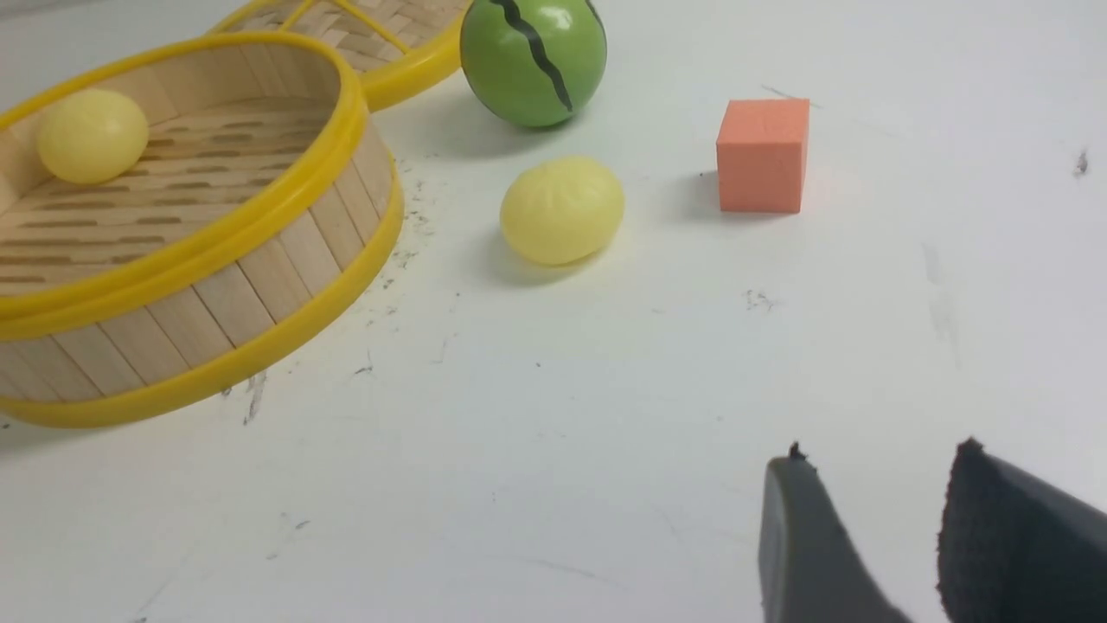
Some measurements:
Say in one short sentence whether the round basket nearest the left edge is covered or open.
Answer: The basket is open at the top.
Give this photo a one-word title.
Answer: Tabletop
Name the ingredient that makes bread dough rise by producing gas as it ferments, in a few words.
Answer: Yeast
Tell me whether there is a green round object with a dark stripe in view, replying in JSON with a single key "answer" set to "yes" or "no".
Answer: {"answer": "yes"}
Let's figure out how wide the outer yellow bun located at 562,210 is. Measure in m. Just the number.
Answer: 0.052
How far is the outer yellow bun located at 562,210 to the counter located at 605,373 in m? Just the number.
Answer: 0.069
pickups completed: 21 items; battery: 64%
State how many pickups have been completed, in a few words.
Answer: 21 items
